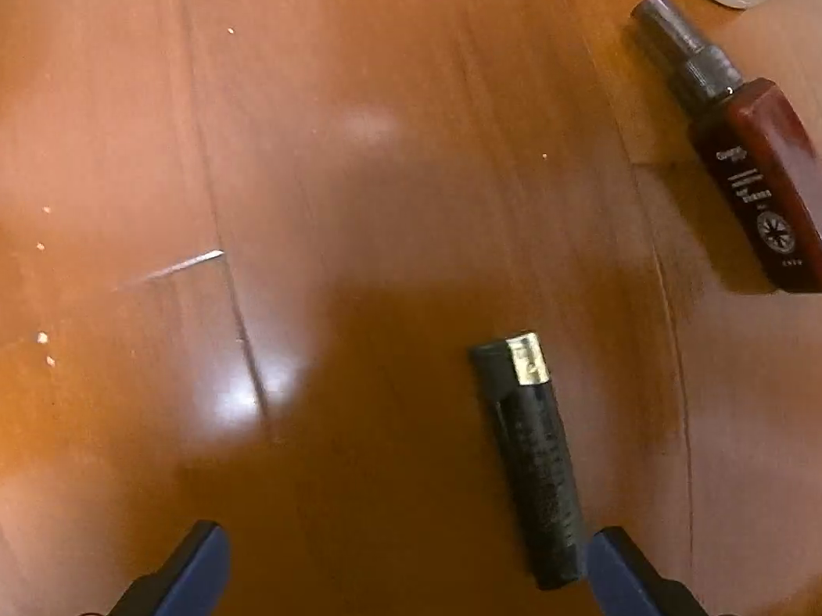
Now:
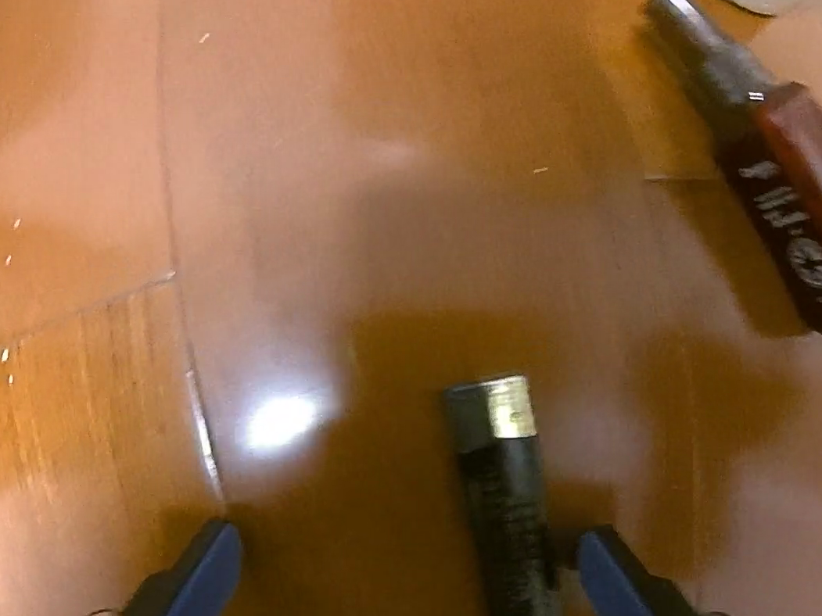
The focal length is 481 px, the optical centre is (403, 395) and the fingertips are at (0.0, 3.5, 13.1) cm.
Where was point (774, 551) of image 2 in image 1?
[753, 492]
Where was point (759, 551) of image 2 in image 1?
[739, 491]
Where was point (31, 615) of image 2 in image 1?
[79, 594]
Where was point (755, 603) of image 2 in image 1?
[739, 540]
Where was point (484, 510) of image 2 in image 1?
[515, 446]
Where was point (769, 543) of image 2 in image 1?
[748, 484]
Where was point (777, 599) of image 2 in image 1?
[759, 538]
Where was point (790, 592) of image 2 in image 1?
[769, 531]
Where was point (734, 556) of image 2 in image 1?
[718, 496]
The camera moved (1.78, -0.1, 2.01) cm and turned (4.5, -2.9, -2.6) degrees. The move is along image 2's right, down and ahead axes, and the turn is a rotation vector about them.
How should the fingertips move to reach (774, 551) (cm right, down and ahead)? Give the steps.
In image 1: (753, 492)
Lens distortion: too large to triangulate
Depth ~ 13.6 cm
Right of the camera ~ 14.2 cm
Down from the camera ~ 6.0 cm
From the fingertips = (right, down, depth) - fingertips = (14.2, 6.0, 13.6) - (0.0, 3.5, 13.1) = (14.2, 2.5, 0.5) cm
Between the fingers? no
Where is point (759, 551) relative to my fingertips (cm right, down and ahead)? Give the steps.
In image 1: (739, 491)
Lens distortion: too large to triangulate
Depth ~ 13.6 cm
Right of the camera ~ 13.2 cm
Down from the camera ~ 5.8 cm
From the fingertips = (right, down, depth) - fingertips = (13.2, 5.8, 13.6) - (0.0, 3.5, 13.1) = (13.2, 2.3, 0.5) cm
Between the fingers? no
